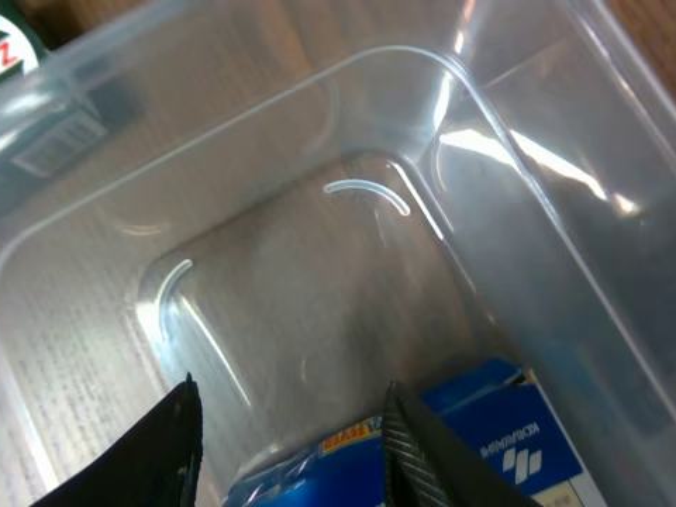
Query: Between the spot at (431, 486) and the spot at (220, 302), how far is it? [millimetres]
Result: 113 mm
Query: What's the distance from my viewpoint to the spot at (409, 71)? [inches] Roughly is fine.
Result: 7 in
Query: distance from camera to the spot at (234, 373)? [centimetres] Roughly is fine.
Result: 16 cm
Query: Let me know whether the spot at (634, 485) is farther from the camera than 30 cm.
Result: nope
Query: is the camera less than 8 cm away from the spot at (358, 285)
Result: nope
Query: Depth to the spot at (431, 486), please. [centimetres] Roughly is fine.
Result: 7 cm
